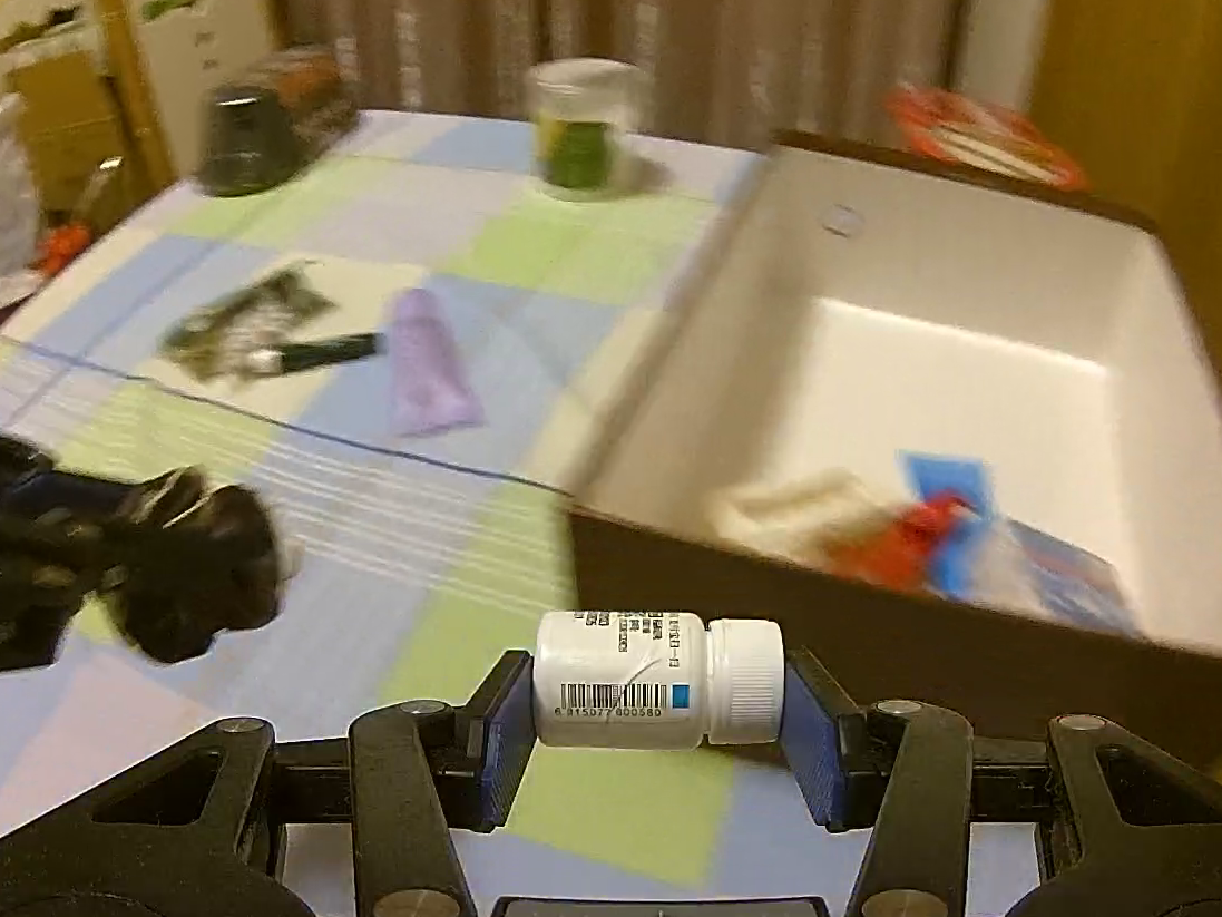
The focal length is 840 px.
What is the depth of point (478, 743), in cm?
9.7
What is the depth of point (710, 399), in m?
0.411
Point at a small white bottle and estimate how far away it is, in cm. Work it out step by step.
Position in the image: (615, 678)
Opposite edges: (657, 748), (659, 613)
Apparent span = √((659 - 657)² + (748 - 613)²) = 135 px
Actual span ≈ 2.2 cm
Distance = focal length · actual span / apparent span = 840 · 2.2 / 135 = 13.7 cm
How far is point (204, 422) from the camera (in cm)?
44.4
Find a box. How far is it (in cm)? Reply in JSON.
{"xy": [881, 301], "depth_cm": 52.5}
